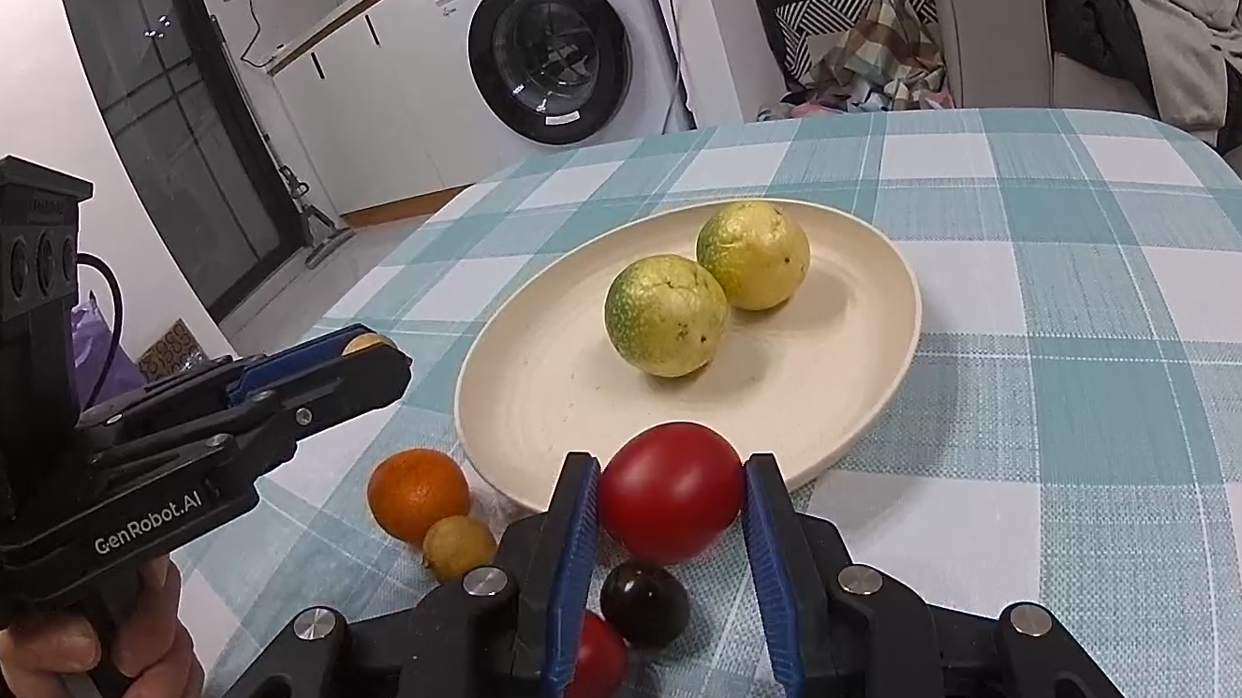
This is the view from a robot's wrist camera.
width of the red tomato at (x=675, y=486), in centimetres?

3.1 cm

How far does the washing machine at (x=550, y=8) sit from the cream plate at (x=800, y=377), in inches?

60.3 in

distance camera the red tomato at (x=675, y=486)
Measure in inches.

4.4 in

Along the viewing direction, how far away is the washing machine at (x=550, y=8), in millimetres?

1395 mm

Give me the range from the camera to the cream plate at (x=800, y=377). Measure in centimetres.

23.2 cm

